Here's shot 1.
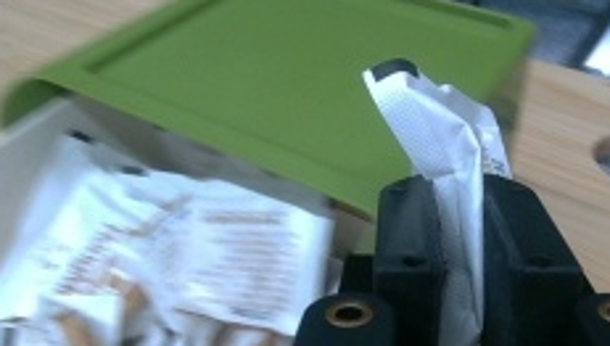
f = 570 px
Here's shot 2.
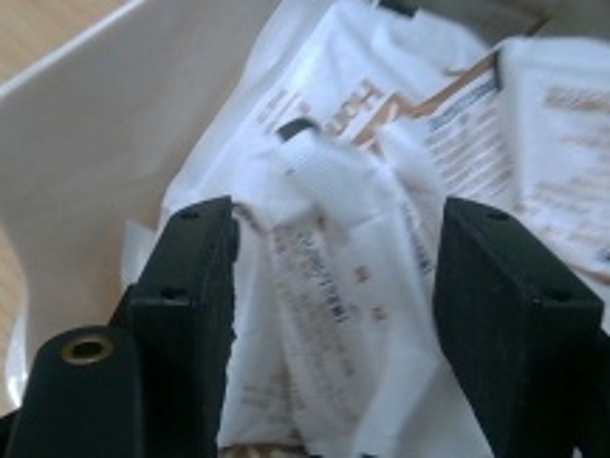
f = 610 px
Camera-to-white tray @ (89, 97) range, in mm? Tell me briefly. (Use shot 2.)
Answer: Around 111 millimeters.
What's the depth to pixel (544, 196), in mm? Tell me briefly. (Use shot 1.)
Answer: Somewhere near 317 millimeters.
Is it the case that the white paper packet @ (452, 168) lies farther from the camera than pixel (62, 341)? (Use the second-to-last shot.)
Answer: no
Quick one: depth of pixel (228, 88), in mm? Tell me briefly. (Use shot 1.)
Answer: Depth: 201 millimeters.
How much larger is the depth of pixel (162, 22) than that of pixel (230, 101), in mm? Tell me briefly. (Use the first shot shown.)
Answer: Just about 41 millimeters.
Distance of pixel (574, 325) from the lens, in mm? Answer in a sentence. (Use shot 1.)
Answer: Pixel (574, 325) sits about 68 millimeters away.
